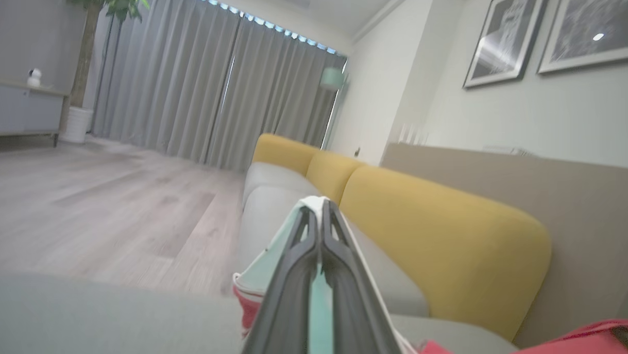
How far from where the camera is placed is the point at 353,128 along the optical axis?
2.86 meters

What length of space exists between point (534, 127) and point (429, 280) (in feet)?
3.20

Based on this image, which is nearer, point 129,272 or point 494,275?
point 494,275

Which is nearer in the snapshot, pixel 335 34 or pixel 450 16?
pixel 450 16

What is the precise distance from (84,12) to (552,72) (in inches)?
152.99

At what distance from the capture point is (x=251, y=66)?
353.7 cm

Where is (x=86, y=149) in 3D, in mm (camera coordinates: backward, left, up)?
(-2517, 2309, 282)

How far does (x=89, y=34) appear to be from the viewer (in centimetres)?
252.1

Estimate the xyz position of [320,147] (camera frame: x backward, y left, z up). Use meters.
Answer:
(-3.931, -0.097, 0.450)

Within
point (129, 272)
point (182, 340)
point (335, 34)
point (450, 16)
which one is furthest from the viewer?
point (335, 34)

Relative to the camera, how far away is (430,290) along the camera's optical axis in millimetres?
808

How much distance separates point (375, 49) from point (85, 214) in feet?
9.54

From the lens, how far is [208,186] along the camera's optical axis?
8.300 ft

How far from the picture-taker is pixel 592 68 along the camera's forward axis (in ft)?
3.27

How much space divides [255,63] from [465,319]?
3.68 metres

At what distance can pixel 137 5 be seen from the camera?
2.86 meters

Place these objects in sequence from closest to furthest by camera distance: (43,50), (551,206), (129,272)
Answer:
(551,206), (129,272), (43,50)

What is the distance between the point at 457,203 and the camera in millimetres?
853

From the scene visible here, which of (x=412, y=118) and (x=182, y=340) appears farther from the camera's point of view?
(x=412, y=118)

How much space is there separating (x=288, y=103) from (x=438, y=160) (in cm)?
273.1

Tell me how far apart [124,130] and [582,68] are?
14.229 feet

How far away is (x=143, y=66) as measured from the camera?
10.683 feet

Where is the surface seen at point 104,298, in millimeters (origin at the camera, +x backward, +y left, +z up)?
(-361, 314, -182)
